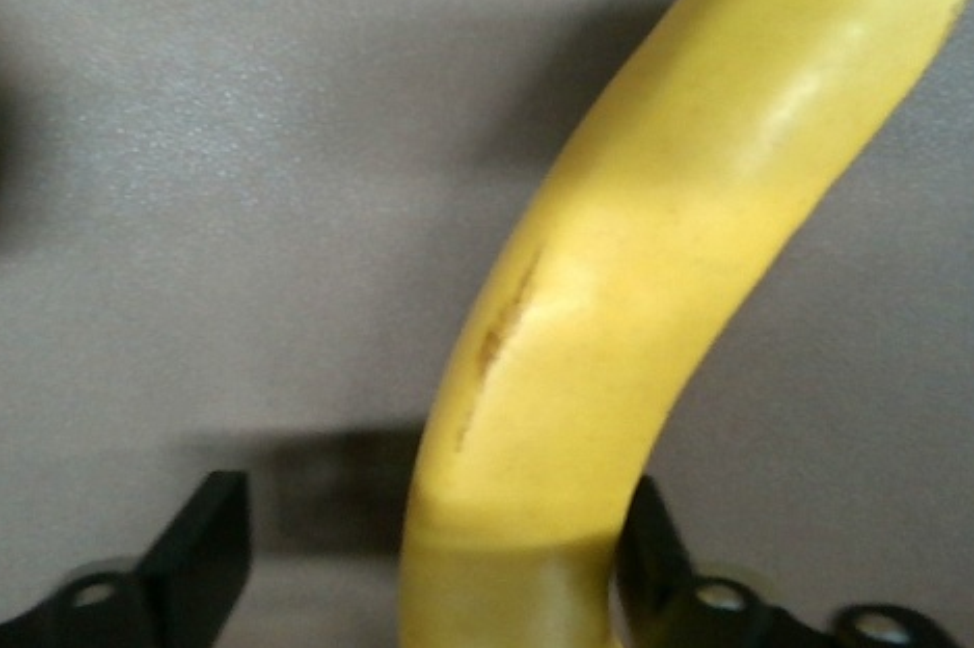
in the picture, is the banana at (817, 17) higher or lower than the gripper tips higher
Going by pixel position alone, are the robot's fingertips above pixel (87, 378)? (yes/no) no
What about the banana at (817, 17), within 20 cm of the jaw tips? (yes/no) yes
